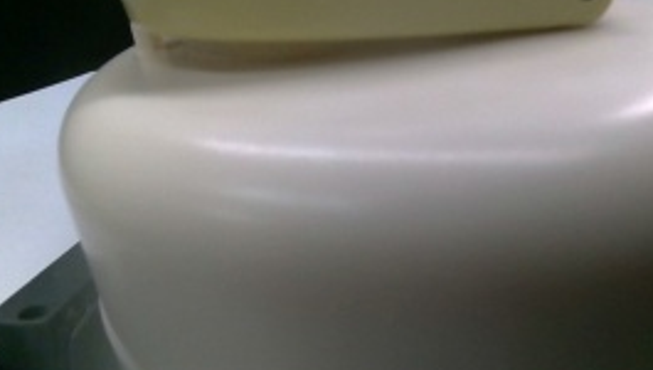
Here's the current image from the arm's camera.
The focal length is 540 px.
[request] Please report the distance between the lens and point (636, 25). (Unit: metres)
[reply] approx. 0.061 metres
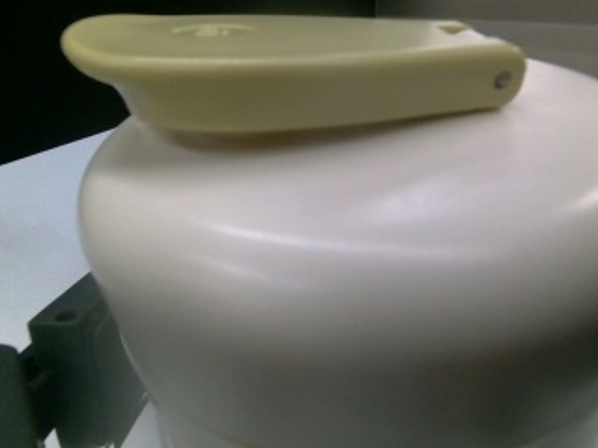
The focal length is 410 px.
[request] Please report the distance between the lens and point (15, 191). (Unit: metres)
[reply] approx. 0.313 metres
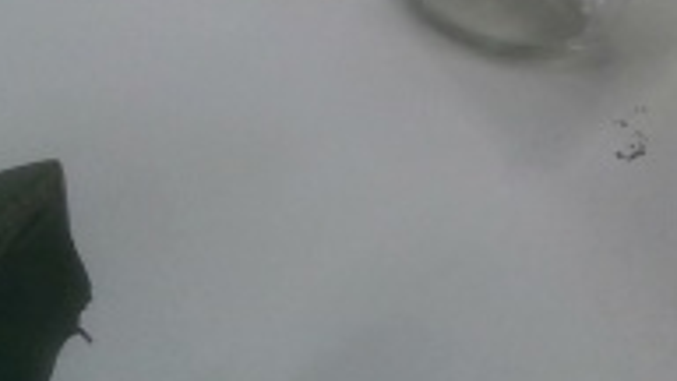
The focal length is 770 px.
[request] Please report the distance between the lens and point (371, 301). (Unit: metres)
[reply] approx. 0.185 metres
